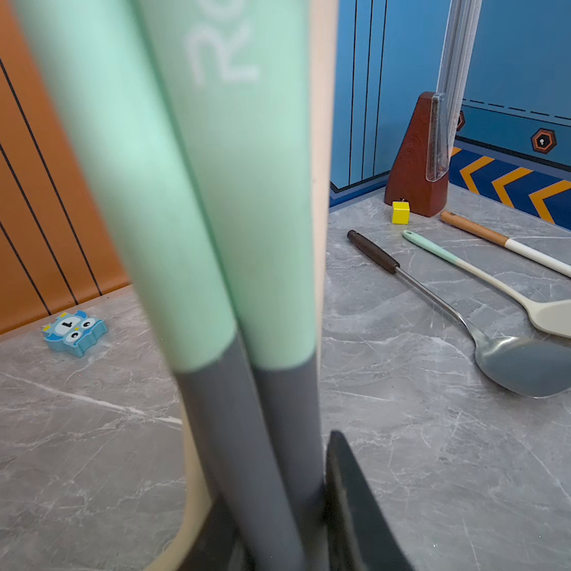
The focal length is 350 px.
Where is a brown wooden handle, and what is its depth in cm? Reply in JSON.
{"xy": [450, 218], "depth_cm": 64.9}
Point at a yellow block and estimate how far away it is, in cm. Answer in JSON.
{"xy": [401, 208], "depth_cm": 65.3}
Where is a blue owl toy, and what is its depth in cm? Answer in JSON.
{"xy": [76, 331], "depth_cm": 45.3}
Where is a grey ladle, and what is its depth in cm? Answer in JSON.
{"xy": [536, 368], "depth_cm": 38.3}
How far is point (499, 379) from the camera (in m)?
0.38
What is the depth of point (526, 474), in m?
0.31
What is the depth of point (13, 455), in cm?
34.8
